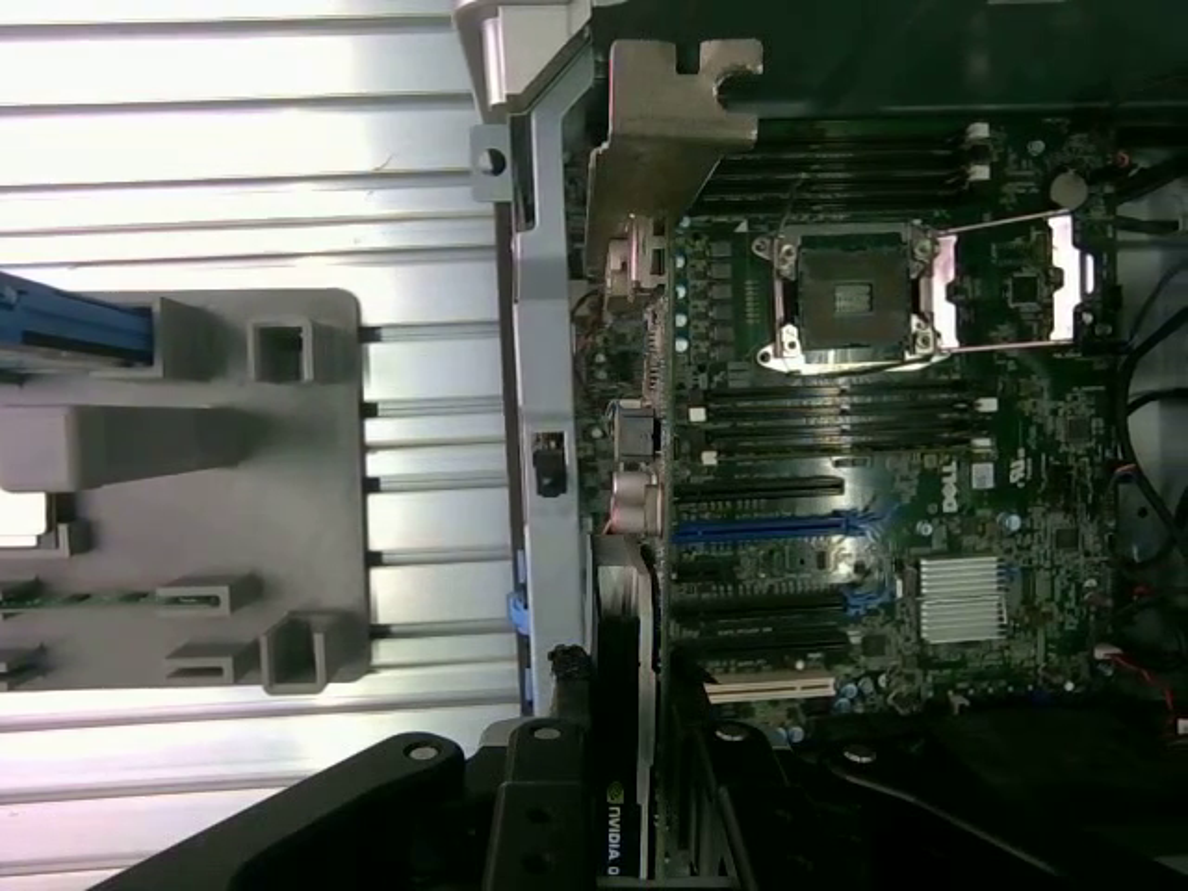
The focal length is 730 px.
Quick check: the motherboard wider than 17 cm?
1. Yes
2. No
1
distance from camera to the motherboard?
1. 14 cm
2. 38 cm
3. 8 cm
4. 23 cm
2
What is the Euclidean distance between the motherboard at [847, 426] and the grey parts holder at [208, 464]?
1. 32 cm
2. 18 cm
1
